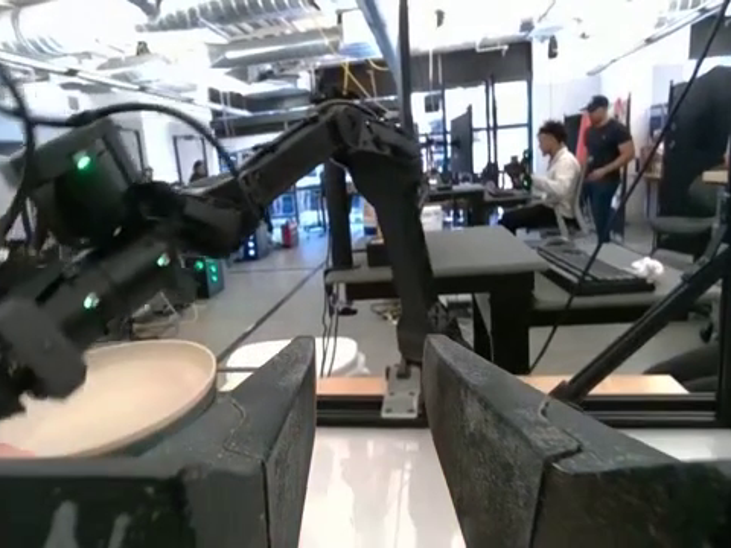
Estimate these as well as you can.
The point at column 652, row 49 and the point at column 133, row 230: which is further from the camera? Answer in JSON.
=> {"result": "point at column 652, row 49"}
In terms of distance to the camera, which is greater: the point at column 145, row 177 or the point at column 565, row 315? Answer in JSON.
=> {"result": "point at column 565, row 315"}
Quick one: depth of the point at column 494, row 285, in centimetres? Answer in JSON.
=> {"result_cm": 102.7}
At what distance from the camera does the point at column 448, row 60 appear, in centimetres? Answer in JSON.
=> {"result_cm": 522.8}
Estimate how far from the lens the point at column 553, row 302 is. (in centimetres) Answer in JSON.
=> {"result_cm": 102.1}
